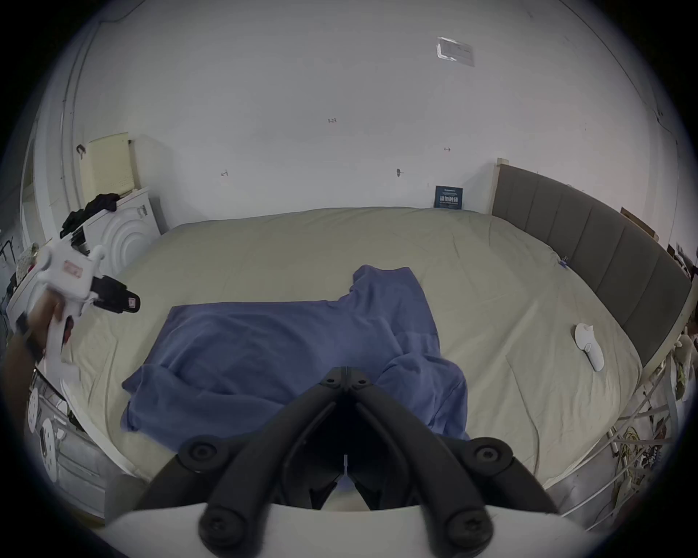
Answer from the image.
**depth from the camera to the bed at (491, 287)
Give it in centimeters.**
45.0 cm

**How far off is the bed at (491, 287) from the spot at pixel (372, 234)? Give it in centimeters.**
42.7 cm

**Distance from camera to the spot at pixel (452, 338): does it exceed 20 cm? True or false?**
True

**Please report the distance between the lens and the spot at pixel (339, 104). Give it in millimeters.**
780 mm

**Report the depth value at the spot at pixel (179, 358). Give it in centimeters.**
26.8 cm

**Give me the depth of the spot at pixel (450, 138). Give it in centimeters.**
85.3 cm

